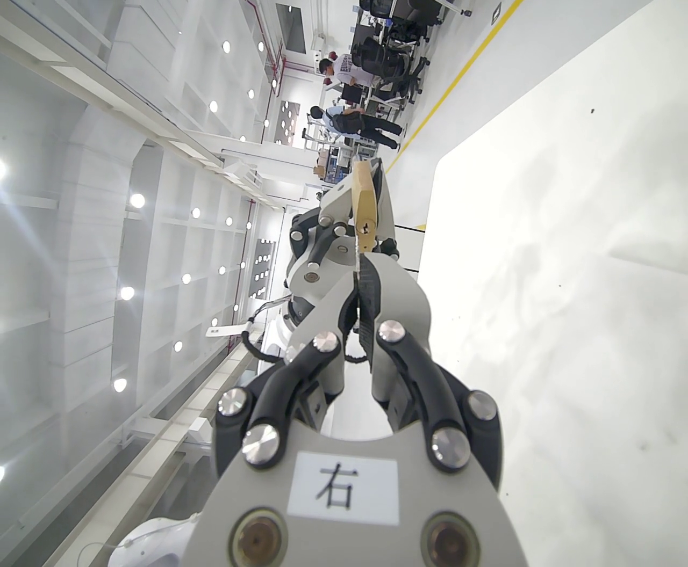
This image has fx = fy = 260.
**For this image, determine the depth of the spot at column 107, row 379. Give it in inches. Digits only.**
163.3

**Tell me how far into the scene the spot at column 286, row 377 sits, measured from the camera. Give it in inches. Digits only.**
3.4

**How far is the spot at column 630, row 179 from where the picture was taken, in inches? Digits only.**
8.3

